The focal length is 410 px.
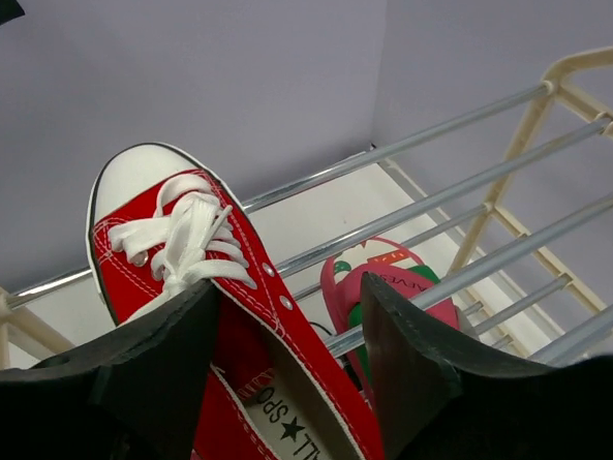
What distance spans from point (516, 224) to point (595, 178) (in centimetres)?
9.9

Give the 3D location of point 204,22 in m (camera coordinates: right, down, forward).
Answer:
(-0.132, -0.267, 0.521)

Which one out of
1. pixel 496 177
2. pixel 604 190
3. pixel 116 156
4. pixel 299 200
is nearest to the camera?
pixel 116 156

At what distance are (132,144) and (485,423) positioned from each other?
2.037ft

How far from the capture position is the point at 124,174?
230 mm

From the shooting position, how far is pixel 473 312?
1.943ft

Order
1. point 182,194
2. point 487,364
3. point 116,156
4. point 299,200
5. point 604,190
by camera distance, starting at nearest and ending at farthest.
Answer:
point 487,364, point 182,194, point 116,156, point 604,190, point 299,200

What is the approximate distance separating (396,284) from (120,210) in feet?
0.672

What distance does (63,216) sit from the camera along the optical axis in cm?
61.7

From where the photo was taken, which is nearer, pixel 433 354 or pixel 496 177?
pixel 433 354

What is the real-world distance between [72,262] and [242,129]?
1.198ft

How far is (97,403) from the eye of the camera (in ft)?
0.200

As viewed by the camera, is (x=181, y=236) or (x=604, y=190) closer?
(x=181, y=236)

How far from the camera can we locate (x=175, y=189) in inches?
8.02

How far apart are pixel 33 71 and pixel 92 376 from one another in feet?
1.759

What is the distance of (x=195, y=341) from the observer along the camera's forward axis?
114 mm

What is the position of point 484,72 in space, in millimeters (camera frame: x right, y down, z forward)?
(229, -203, 524)

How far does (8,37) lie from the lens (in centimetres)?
43.3

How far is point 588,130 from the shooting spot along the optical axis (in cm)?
31.1

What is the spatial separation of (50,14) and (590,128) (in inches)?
21.09

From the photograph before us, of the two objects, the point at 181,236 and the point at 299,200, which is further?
the point at 299,200

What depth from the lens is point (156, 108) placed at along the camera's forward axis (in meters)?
0.569

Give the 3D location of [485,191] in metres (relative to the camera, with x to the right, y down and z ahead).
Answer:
(0.266, -0.057, 0.608)
